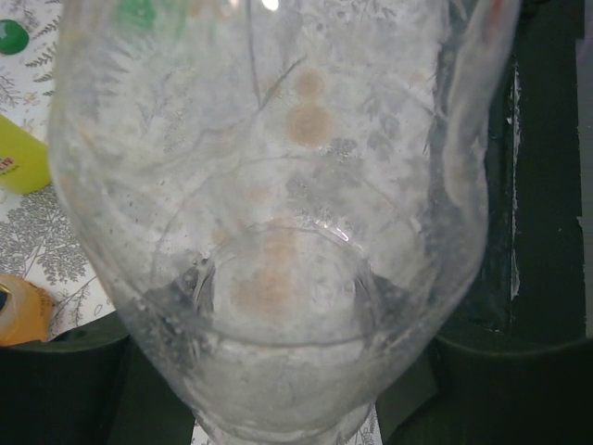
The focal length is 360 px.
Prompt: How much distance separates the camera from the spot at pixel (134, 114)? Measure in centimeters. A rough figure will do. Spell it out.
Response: thirty-two centimetres

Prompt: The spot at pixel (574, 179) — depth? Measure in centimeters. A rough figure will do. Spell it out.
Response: thirty centimetres

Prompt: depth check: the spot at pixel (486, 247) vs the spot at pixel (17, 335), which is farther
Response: the spot at pixel (486, 247)

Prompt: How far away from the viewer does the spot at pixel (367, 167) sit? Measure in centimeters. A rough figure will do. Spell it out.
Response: thirty-one centimetres

